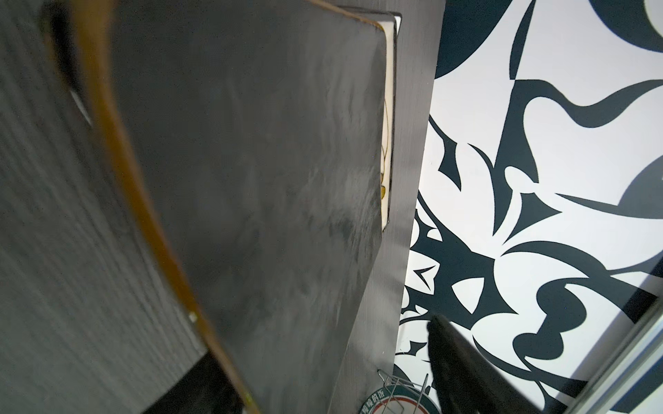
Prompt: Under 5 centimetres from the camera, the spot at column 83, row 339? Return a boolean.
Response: False

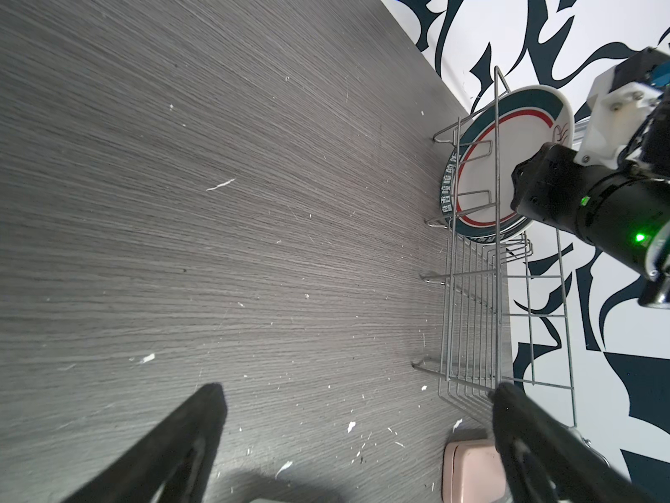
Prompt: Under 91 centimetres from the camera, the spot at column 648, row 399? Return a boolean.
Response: True

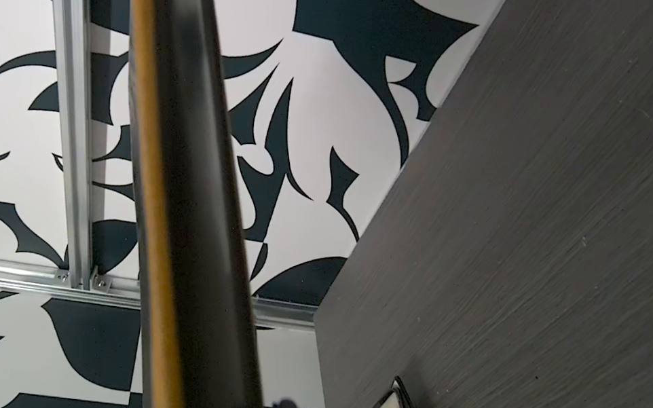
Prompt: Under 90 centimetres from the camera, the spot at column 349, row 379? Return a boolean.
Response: True

